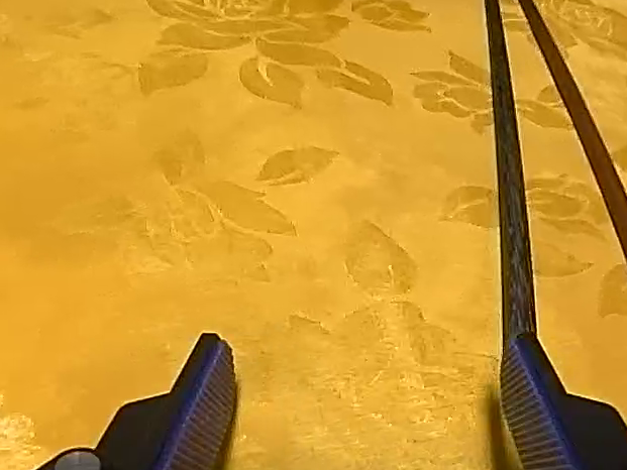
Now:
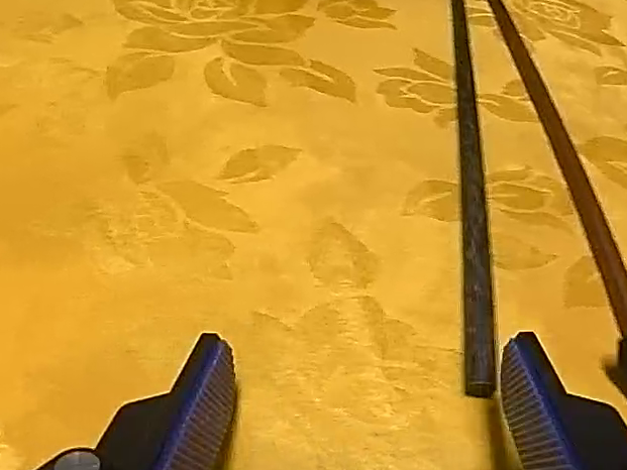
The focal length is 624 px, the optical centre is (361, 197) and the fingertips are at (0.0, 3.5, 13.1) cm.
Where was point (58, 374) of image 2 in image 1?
[86, 375]
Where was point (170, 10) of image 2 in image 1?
[203, 7]
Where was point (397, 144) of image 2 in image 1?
[433, 148]
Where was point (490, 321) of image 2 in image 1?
[527, 328]
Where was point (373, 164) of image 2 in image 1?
[409, 168]
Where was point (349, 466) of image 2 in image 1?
out of view
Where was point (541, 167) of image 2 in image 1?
[576, 175]
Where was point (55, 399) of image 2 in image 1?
[85, 402]
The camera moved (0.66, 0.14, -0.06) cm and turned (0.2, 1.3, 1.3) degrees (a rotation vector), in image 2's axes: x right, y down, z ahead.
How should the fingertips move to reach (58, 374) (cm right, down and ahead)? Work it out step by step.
Match in image 1: (86, 375)
Lens distortion: too large to triangulate
Estimated depth: about 12.7 cm
Right of the camera: about -7.0 cm
Down from the camera: about 4.1 cm
Offset = (right, down, depth) - fingertips = (-7.0, 4.1, 12.7) - (0.0, 3.5, 13.1) = (-7.0, 0.6, -0.4) cm
Would closing now pinch that exact spot? no
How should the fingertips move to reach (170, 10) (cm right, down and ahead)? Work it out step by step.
Match in image 1: (203, 7)
Lens distortion: too large to triangulate
Estimated depth: about 23.3 cm
Right of the camera: about -7.6 cm
Down from the camera: about -7.5 cm
Offset = (right, down, depth) - fingertips = (-7.6, -7.5, 23.3) - (0.0, 3.5, 13.1) = (-7.6, -11.0, 10.2) cm
Would closing now pinch that exact spot? no
